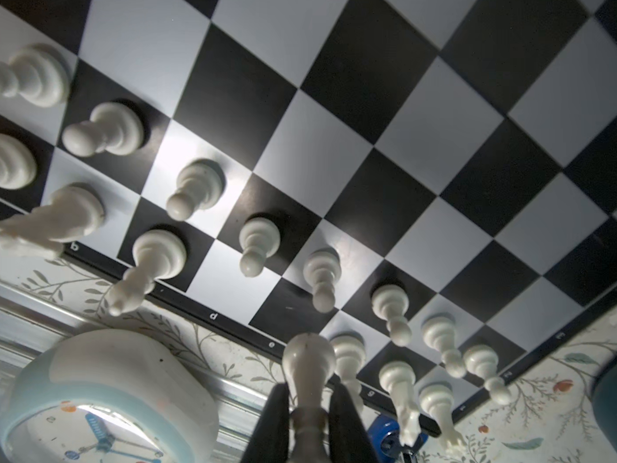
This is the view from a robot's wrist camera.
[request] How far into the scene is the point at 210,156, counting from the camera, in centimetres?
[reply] 10.8
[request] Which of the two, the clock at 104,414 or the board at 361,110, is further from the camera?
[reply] clock
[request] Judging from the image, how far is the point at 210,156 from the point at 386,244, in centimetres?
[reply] 7.5
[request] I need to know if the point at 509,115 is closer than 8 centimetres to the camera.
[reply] no
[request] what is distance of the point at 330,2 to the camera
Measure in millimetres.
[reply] 88
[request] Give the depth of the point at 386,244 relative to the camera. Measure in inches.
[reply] 4.8
